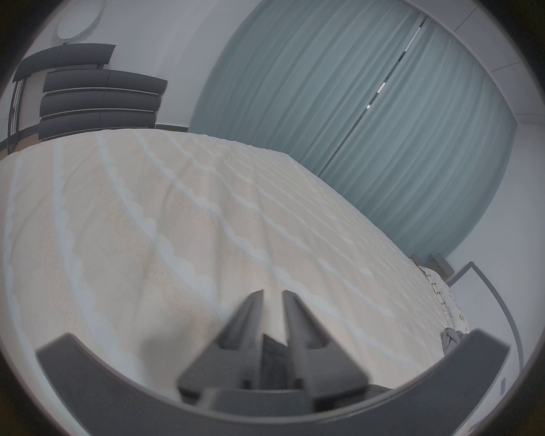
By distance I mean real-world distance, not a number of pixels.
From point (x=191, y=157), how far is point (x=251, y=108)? 1429 mm
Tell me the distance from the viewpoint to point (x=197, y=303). 93 mm from the camera.
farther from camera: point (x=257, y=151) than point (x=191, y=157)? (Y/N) Y
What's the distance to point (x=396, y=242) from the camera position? Looks like 1160 mm.
